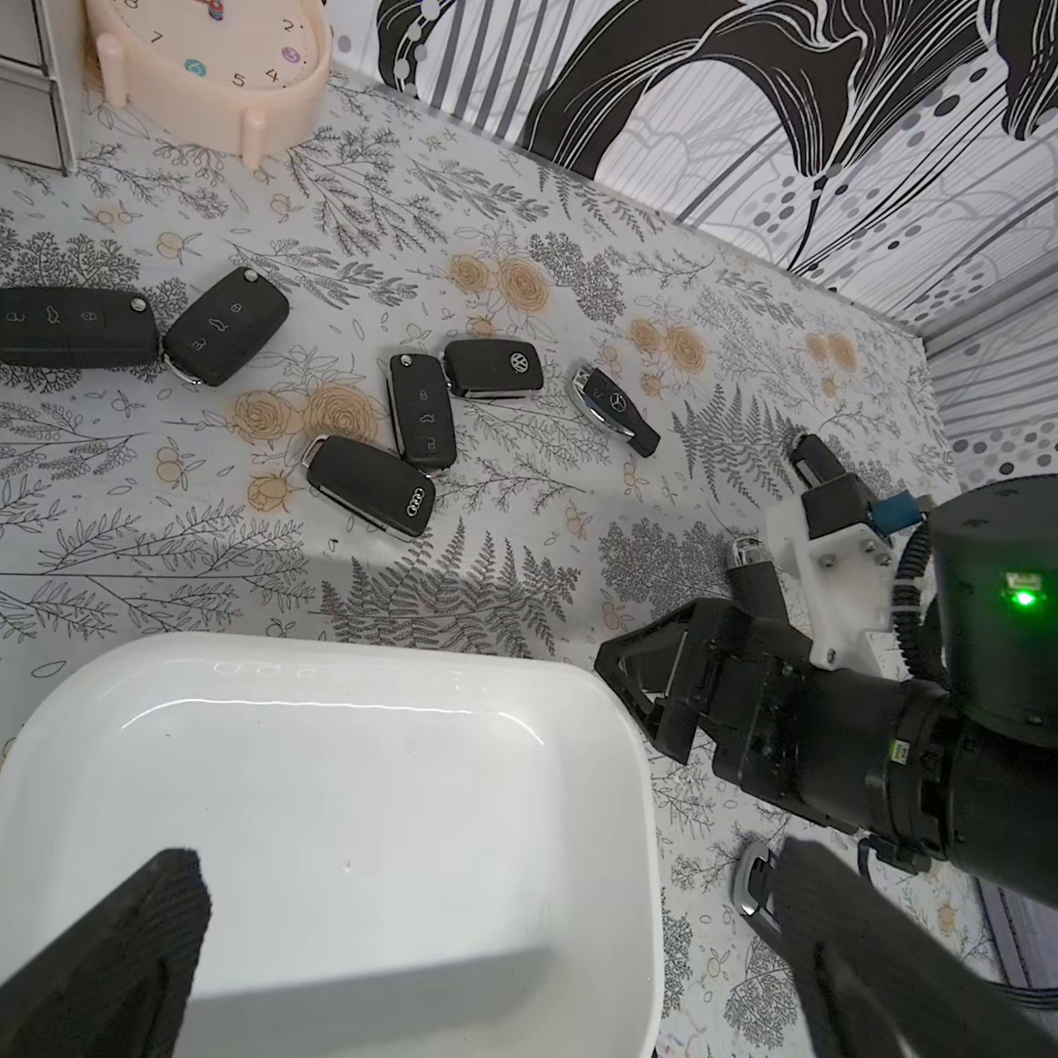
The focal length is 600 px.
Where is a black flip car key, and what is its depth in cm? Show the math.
Location: (425, 431)
Endpoints: (411, 354), (431, 471)
Size in the image = √((431 − 411)² + (471 − 354)²) = 119 px
Actual size ≈ 6.6 cm
Distance = focal length × actual size ÷ size in the image = 600 × 6.6 ÷ 119 = 33.3 cm
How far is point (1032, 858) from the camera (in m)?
0.177
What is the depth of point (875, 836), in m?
0.226
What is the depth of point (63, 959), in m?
0.070
